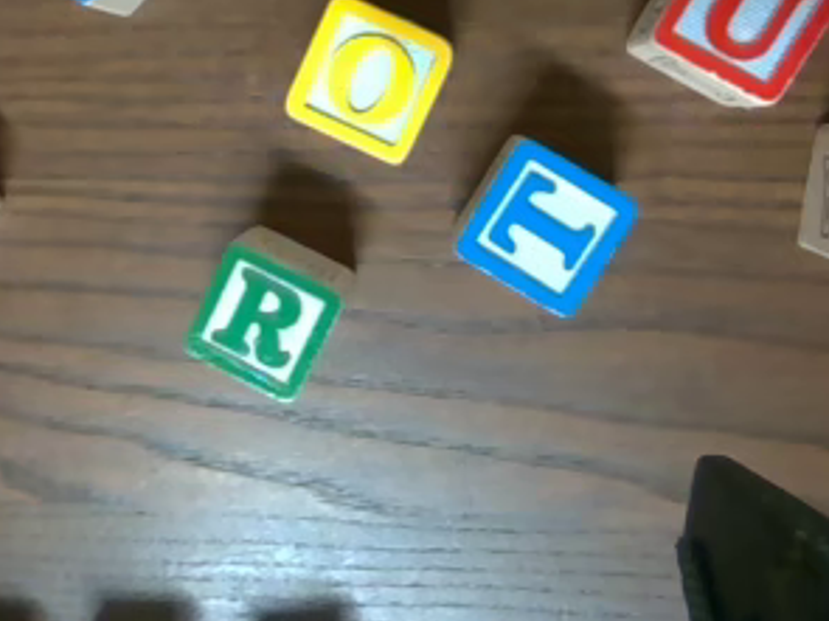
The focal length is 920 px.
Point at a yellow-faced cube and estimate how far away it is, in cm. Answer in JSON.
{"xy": [377, 60], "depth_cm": 20.2}
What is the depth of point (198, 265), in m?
0.24
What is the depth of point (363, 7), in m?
0.20
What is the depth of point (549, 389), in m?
0.23
